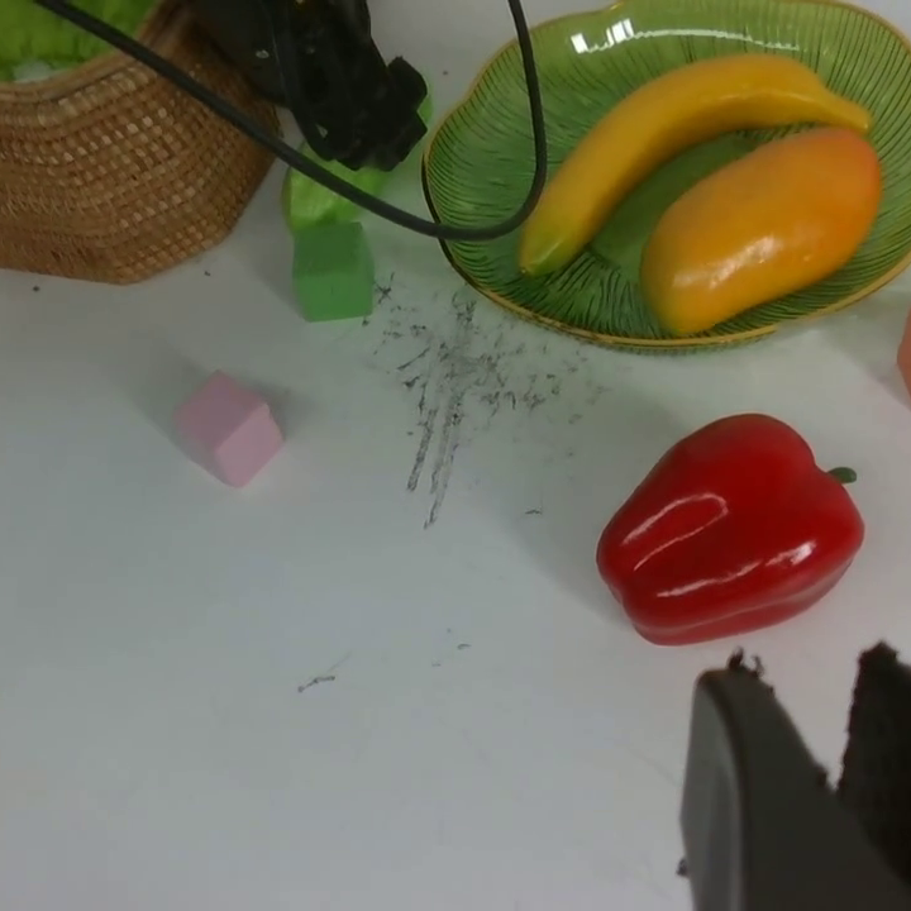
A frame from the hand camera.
What's the distance from my viewpoint to the banana seen at (731, 92)?
Answer: Around 552 mm.
Let me know whether the pepper seen at (731, 539) exceeds 41 mm in width.
Answer: Yes.
If you measured straight from the banana seen at (731, 92) to the pepper seen at (731, 539) with a ruler, what would you get?
Answer: Around 253 mm.
How far does the pepper seen at (731, 539) lie from the point of view of this shot?
Answer: Around 412 mm.
